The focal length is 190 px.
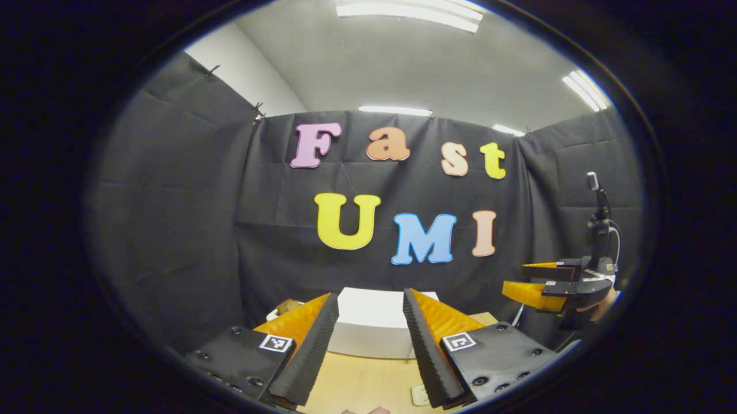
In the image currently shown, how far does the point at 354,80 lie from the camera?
223.5 cm

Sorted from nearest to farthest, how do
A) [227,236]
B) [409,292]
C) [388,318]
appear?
[409,292] < [388,318] < [227,236]

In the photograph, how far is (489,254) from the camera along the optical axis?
3.116ft

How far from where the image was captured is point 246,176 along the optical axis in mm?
981

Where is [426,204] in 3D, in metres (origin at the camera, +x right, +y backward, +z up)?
(0.327, -1.005, 0.043)

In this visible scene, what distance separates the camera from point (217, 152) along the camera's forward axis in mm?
730

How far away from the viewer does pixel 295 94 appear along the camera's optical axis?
2.568m

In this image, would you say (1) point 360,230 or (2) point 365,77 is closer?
(1) point 360,230

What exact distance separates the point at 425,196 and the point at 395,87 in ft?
8.322

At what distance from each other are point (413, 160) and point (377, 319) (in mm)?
956

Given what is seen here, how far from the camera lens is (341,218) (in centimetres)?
98.3

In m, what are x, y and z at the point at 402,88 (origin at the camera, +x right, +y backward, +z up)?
(0.545, -2.330, 2.256)

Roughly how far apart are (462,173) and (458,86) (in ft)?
7.445

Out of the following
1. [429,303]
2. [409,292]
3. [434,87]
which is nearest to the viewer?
[429,303]

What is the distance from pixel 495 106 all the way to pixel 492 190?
2525 mm

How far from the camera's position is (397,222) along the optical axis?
98.5cm

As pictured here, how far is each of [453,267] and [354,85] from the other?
314.8 cm

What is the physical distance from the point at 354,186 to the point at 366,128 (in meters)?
0.470

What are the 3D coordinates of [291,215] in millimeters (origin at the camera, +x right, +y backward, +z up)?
(-431, -966, -27)

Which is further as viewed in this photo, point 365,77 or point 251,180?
point 365,77

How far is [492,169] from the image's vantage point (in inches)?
40.78

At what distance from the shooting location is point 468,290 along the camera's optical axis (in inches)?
36.34

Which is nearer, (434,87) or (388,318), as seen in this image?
(388,318)
